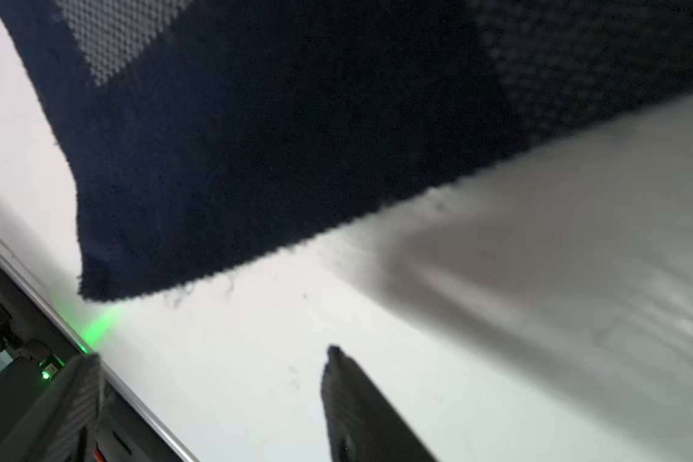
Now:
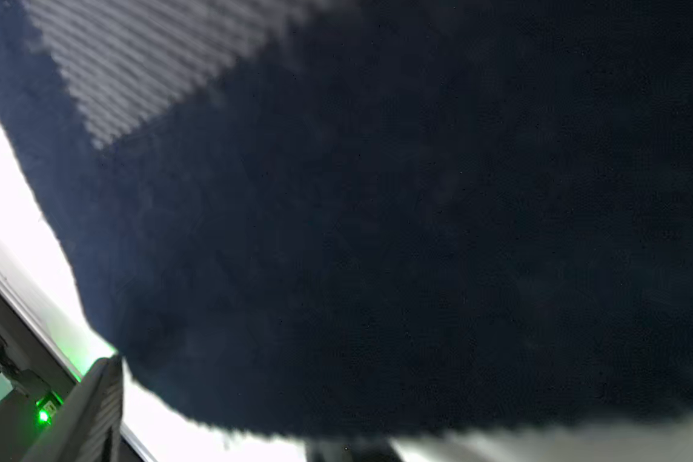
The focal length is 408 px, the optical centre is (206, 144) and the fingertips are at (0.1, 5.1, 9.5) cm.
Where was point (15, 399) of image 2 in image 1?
[19, 363]
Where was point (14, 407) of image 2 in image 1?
[20, 368]
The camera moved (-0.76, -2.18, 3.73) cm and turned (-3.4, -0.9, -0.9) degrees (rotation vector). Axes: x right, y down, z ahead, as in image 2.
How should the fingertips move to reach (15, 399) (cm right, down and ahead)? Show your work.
Same point in image 1: (19, 363)
Lens distortion: small
With the camera's turn undone = (19, 363) rotated by (3.4, 0.9, 0.9) degrees = (29, 329)
Parallax in y = 329 − 399 = -70 px
Pixels from centre = 329 − 144 = 185 px
Depth = (focal length × move down − pixels from centre × move ahead) / parallax = (408 × (-2.18) − 185 × 3.73) / (-70) = (-889.44 − 690.05) / (-70) = -1579.49 / (-70) = 22.6 cm
Right of the camera ≈ -10.6 cm
Down from the camera ≈ 13.2 cm
From the fingertips = (right, down, depth) − fingertips = (-10.6, 13.2, 22.6) − (0.1, 5.1, 9.5) = (-10.7, 8.1, 13.1) cm
Would closing now pinch that exact spot? no
